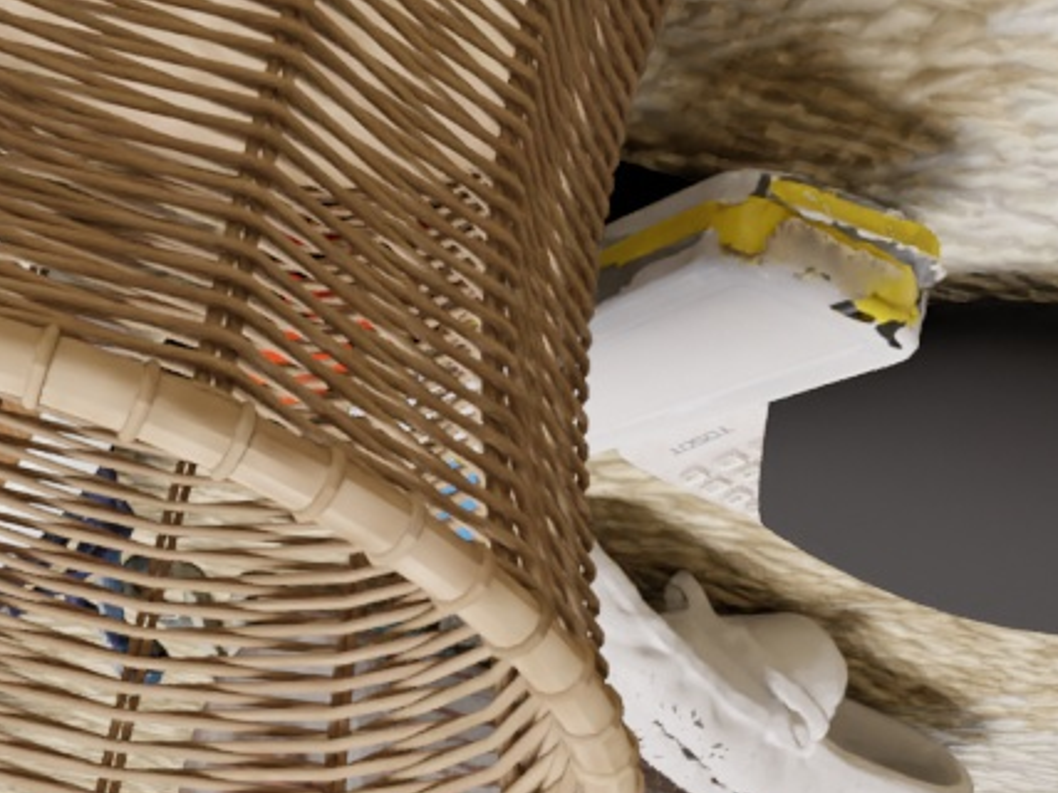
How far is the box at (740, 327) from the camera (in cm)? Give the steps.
Edges: (588, 358), (938, 240)
True span ≈ 9.5 cm
Apparent span = √((938 − 588)² + (358 − 240)²) = 369 px
Focal length ≈ 2270 px
Distance from the camera = focal length × true span ÷ apparent span = 2270 × 9.5 ÷ 369 = 58.4 cm
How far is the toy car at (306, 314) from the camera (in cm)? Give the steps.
Edges: (327, 221), (327, 426)
True span ≈ 5.6 cm
Apparent span = 426 − 221 = 205 px
Distance from the camera = focal length × true span ÷ apparent span = 2270 × 5.6 ÷ 205 = 62.0 cm
